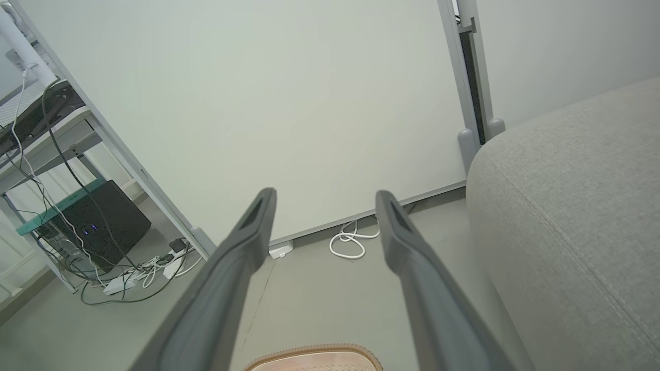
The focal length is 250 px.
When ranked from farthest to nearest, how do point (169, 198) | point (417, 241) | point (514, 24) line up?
point (169, 198)
point (514, 24)
point (417, 241)

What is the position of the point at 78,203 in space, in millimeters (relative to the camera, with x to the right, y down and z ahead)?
(-1542, 116, 1501)

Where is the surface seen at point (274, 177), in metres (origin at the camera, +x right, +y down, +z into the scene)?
(-0.170, -0.024, 0.810)

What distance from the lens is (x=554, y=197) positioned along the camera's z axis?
0.266 m

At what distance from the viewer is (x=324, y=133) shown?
722mm

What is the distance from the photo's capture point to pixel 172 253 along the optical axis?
137.5cm

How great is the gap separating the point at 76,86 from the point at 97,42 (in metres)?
0.166

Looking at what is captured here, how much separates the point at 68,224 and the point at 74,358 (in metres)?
0.786

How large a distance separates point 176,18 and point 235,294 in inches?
30.17

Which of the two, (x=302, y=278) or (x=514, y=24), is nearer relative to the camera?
(x=514, y=24)

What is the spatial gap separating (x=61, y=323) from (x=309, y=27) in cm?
195.6

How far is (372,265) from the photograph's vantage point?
2.490ft

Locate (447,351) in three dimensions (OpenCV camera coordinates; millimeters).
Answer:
(25, 34, 51)

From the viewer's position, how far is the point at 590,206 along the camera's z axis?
232 millimetres

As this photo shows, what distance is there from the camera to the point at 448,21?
0.563 meters

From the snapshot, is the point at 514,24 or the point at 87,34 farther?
the point at 87,34

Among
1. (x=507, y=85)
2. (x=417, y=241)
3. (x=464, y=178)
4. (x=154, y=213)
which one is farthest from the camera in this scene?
(x=154, y=213)

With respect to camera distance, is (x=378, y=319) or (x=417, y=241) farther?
(x=378, y=319)

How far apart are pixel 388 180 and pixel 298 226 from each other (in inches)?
14.19

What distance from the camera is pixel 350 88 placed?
654mm

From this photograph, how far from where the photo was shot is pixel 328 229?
995 mm

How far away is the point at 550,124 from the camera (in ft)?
1.173

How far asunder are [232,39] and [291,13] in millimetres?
158
